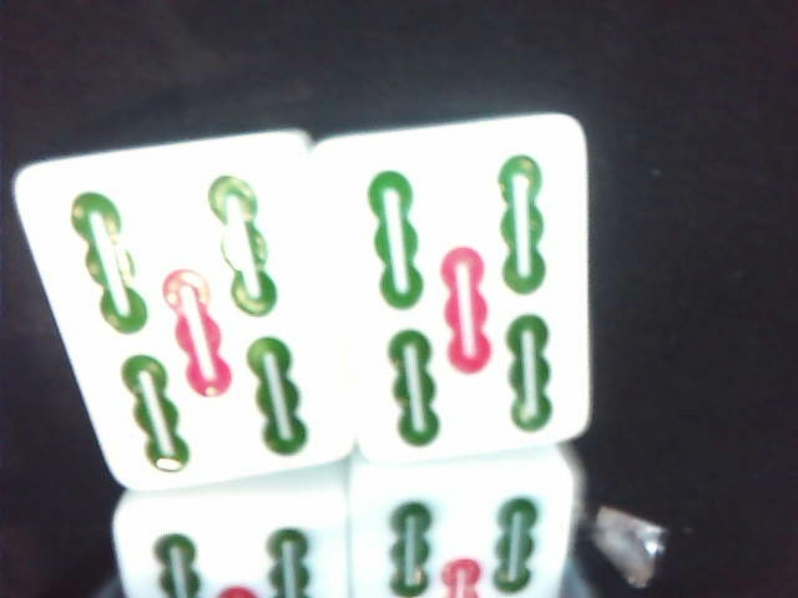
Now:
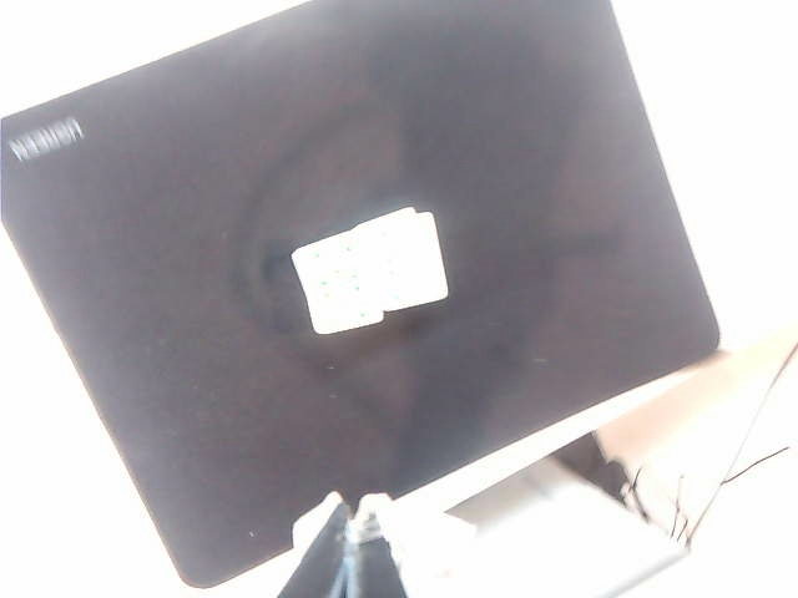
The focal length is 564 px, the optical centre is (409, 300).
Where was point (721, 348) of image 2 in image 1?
out of view
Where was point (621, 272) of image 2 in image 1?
out of view
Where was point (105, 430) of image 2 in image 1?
out of view
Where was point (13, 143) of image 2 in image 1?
out of view
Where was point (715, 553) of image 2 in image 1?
out of view
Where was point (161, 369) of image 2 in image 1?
out of view
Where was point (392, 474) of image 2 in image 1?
out of view
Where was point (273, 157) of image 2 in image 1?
out of view
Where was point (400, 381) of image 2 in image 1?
out of view
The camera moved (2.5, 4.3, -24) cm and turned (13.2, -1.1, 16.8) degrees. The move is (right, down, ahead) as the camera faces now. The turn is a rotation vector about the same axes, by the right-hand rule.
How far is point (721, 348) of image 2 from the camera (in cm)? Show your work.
In image 1: out of view, so can't triangulate
Estimated depth ~ 36.5 cm
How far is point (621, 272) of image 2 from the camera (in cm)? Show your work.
In image 1: out of view, so can't triangulate
Estimated depth ~ 35.1 cm
